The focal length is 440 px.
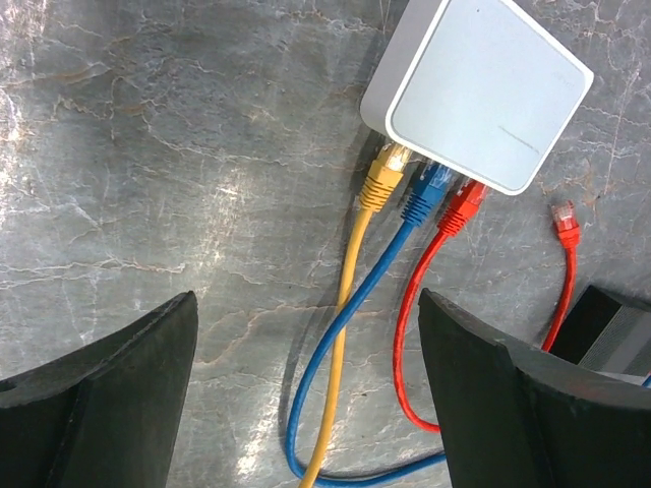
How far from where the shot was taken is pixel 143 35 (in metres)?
0.150

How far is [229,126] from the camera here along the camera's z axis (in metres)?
0.177

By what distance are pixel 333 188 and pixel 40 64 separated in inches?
4.90

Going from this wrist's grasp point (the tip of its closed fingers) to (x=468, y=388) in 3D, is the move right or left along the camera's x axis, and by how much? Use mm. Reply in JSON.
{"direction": "right", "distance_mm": 39}

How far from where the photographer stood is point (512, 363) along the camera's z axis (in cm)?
8.7

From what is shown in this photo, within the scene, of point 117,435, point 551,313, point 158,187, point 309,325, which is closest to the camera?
point 117,435

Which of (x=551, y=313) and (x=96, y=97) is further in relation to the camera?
(x=551, y=313)

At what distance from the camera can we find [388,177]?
0.203m

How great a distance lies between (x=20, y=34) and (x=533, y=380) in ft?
0.561

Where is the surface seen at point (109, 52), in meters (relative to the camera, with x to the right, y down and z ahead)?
(-0.074, -0.066, 0.148)

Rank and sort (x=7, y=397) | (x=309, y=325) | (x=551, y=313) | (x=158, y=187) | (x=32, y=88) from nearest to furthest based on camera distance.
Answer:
(x=7, y=397) → (x=32, y=88) → (x=158, y=187) → (x=309, y=325) → (x=551, y=313)

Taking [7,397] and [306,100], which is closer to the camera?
[7,397]

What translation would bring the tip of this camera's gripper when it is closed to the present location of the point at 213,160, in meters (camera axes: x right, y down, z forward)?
(-0.041, -0.054, 0.032)

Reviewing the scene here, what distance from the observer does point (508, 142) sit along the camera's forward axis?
0.677 ft

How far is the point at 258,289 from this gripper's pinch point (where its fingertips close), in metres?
0.078

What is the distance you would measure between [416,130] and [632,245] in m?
0.273

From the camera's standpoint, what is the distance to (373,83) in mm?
190

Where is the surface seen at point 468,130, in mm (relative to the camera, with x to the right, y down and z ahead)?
(62, -49, 194)

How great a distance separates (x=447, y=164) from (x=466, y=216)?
1.96 inches

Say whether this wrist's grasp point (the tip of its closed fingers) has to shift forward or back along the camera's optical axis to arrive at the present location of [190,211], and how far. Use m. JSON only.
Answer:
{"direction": "forward", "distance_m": 0.038}

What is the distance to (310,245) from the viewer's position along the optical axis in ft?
0.729

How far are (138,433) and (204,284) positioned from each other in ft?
0.377

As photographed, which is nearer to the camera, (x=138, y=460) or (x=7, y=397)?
(x=7, y=397)

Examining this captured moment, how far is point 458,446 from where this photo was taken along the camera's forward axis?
0.111 meters

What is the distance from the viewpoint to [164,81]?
0.160 metres

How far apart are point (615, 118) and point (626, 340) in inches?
7.77

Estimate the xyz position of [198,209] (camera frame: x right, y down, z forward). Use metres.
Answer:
(-0.055, -0.015, 0.189)
